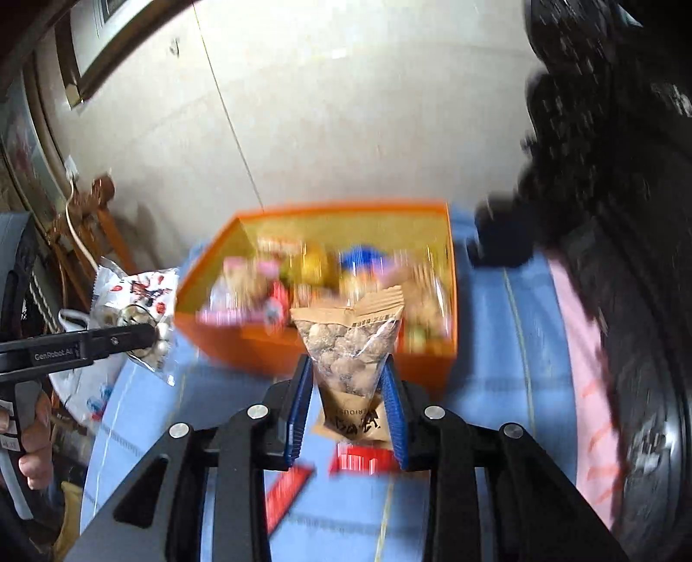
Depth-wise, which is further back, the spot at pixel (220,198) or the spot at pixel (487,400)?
The spot at pixel (220,198)
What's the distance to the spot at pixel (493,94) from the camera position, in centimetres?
24.8 cm
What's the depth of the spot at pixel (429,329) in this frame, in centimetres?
21.8 cm
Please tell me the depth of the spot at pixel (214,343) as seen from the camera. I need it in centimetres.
29.2 cm
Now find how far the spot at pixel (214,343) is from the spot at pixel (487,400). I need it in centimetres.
32.7 cm
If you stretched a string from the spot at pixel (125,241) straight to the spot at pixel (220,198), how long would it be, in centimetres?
48.1 cm
